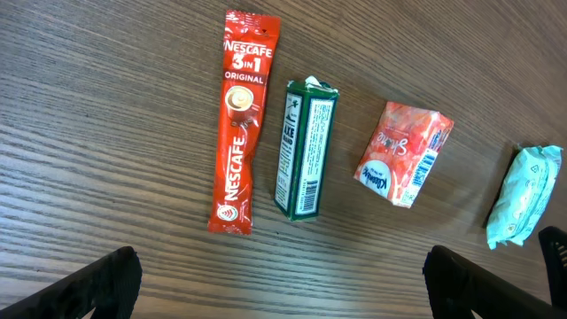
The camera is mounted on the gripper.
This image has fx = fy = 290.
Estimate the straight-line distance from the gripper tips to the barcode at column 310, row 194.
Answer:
About 12 cm straight-line.
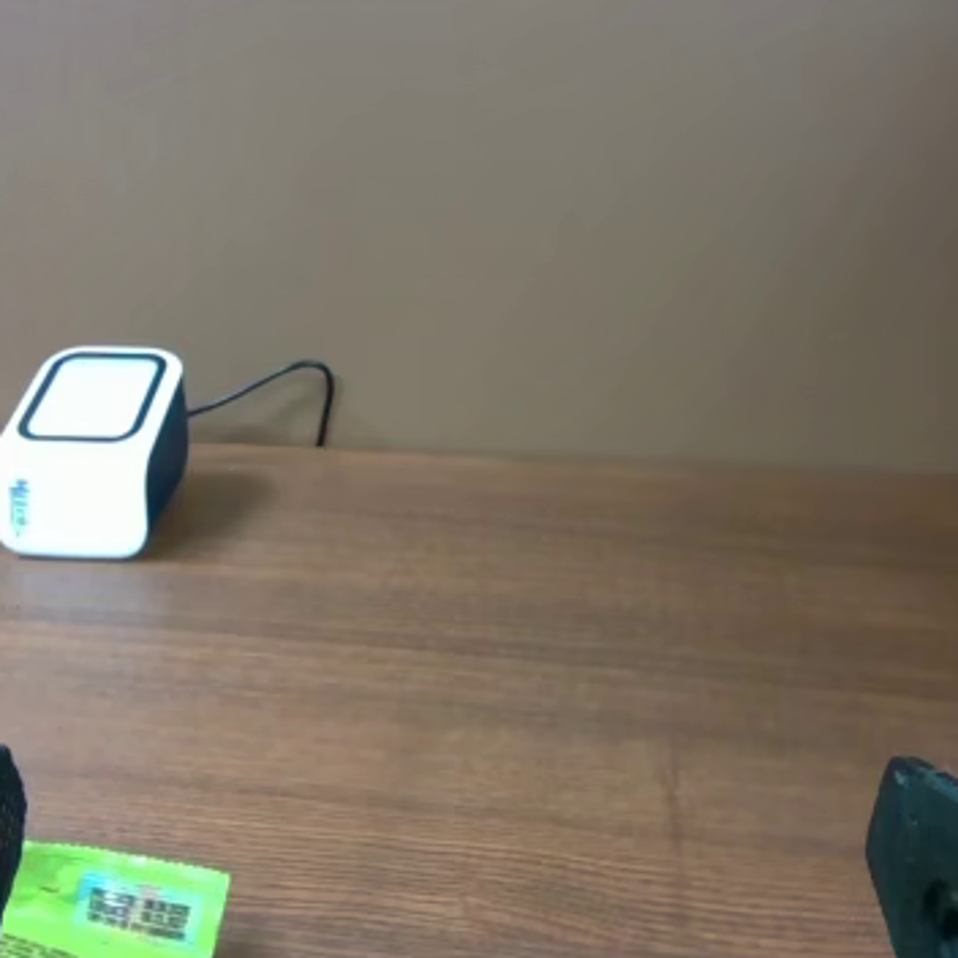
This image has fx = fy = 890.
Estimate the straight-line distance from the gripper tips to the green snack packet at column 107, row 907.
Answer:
About 22 cm straight-line.
